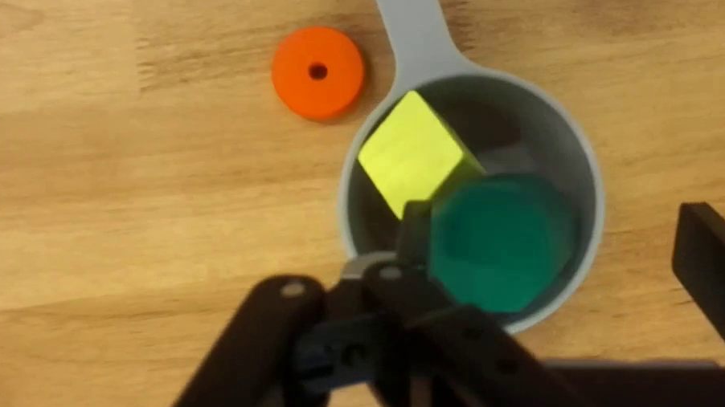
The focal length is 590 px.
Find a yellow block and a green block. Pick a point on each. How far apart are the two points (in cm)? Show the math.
Yellow block: at (412, 155), depth ≈ 18.1 cm
Green block: at (494, 248), depth ≈ 17.9 cm
Gap across the image ≈ 3.8 cm
Depth gap = 18.1 - 17.9 = 0.2 cm
Straight-line distance = √(gap across the image² + depth gap²) = √(3.8² + 0.2²) = 3.8 cm
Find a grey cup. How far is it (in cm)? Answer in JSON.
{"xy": [563, 148], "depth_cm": 21.2}
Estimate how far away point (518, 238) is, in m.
0.180
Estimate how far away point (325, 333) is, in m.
0.110
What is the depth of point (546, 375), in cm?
8.4
